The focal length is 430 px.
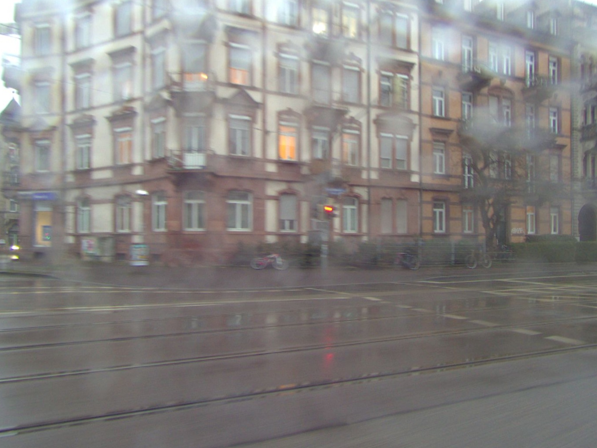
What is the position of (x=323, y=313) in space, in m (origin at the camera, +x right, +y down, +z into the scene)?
(0.97, 3.45, 17.45)

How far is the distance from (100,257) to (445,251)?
18.8 meters

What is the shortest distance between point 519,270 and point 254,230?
12.7m

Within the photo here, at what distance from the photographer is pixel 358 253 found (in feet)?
75.0

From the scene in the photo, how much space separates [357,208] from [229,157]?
833 cm

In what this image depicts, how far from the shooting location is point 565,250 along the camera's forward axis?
26.4m

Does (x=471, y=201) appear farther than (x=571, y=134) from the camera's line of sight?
No

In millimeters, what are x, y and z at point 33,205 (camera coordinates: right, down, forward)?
(-17018, -1168, 26180)

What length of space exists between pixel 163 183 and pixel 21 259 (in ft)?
39.3

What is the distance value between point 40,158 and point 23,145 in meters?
3.97

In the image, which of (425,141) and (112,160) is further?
(425,141)

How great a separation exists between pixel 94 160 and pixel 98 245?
4981 mm

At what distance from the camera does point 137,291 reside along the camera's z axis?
58.8ft

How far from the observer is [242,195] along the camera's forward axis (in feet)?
74.5

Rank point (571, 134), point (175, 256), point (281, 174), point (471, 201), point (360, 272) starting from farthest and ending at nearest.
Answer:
point (571, 134)
point (471, 201)
point (281, 174)
point (175, 256)
point (360, 272)

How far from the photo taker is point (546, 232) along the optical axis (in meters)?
32.2

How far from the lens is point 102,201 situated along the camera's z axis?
24492 millimetres

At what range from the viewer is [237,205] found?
2234 centimetres

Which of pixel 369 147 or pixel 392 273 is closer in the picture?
pixel 392 273

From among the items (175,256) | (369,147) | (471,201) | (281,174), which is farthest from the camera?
(471,201)

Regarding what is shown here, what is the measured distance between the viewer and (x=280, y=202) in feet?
77.7

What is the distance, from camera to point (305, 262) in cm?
2074

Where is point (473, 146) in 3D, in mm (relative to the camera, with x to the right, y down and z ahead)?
(9484, -4047, 24631)
